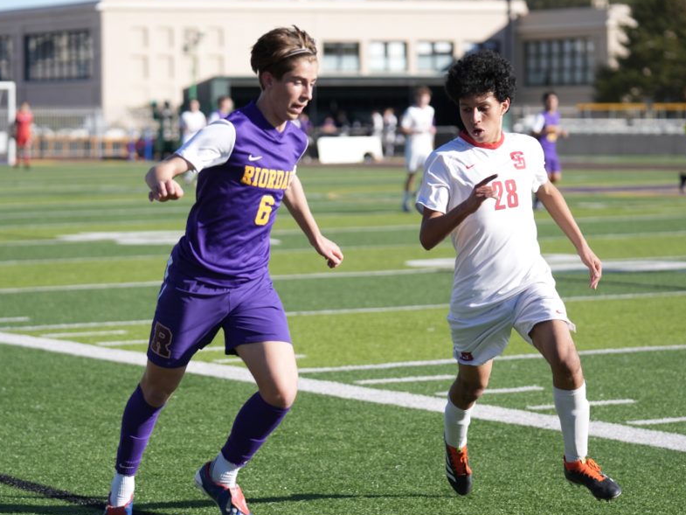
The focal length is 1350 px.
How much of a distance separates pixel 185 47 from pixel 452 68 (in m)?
71.7

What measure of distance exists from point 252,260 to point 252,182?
29 cm

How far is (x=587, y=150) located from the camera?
2115 inches

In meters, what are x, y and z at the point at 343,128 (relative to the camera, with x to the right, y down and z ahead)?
(0.00, -6.15, 64.53)

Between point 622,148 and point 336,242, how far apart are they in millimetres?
37685

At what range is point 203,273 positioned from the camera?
4858mm

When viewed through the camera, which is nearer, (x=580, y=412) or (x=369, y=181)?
(x=580, y=412)

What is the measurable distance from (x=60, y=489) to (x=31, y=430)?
3.85ft

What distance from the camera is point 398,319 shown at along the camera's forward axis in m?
10.6

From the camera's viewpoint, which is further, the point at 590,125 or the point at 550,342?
the point at 590,125

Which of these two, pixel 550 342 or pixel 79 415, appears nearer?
pixel 550 342

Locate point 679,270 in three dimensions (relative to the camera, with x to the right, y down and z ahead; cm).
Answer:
(343, 13, 1377)

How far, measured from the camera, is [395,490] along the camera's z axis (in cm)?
556

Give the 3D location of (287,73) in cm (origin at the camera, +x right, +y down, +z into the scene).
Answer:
(-20, -67, 490)

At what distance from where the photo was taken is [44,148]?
61818 mm

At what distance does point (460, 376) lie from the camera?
5.54m

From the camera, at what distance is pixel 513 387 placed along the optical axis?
7.81 metres

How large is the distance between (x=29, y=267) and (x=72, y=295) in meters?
2.59

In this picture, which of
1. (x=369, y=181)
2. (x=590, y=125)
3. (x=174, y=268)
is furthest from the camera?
(x=590, y=125)

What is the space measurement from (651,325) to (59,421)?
4978mm

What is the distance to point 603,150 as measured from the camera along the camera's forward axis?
53558mm

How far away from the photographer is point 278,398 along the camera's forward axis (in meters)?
4.93

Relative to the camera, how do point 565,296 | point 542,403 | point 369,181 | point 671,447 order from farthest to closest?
point 369,181
point 565,296
point 542,403
point 671,447
